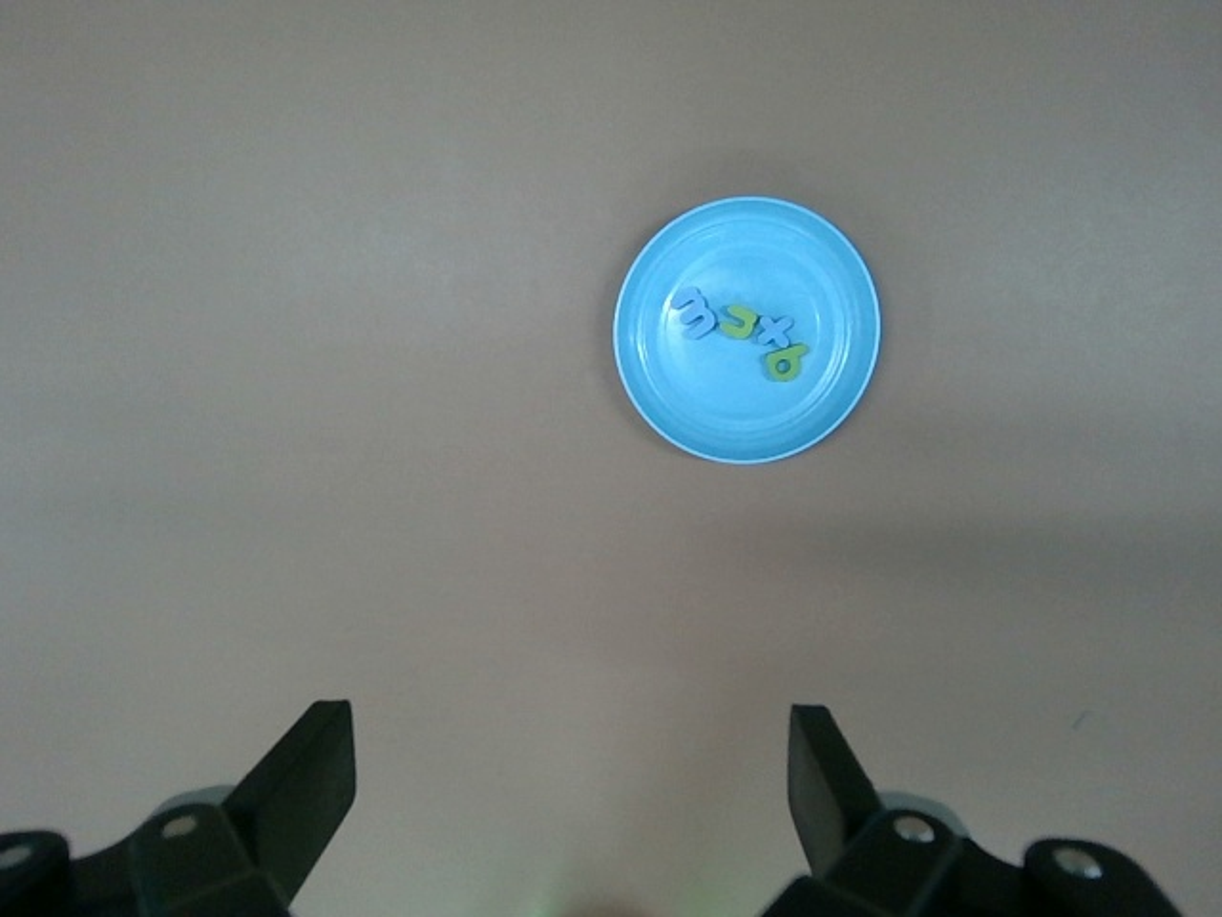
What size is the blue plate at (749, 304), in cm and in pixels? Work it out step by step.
Actual size ≈ 19.8 cm
Edge pixels: (652, 425), (841, 235)
Apparent size = √((841 − 652)² + (425 − 235)²) = 268 px
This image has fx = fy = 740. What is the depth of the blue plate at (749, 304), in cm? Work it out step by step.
Depth = focal length × actual size ÷ apparent size = 740 × 19.8 ÷ 268 = 54.7 cm
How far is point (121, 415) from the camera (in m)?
0.647
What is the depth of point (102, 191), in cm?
61.3
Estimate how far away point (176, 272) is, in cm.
61.9
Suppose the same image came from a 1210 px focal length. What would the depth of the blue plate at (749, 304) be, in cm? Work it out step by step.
Depth = focal length × actual size ÷ apparent size = 1210 × 19.8 ÷ 268 = 89.4 cm
